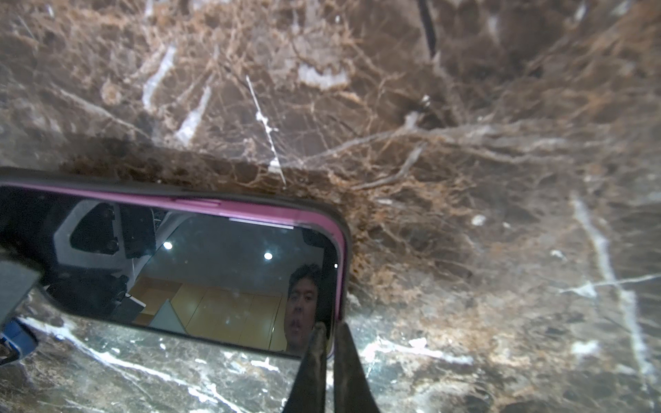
What's the distance to the purple phone from the camera position? Use centimetres. Tell me briefly.
Answer: About 9.8 cm.
need to line up on the purple phone, how much each way
Use centimetres. Answer in a sentence.
Answer: That's 4.3 cm to the left and 2.1 cm up.
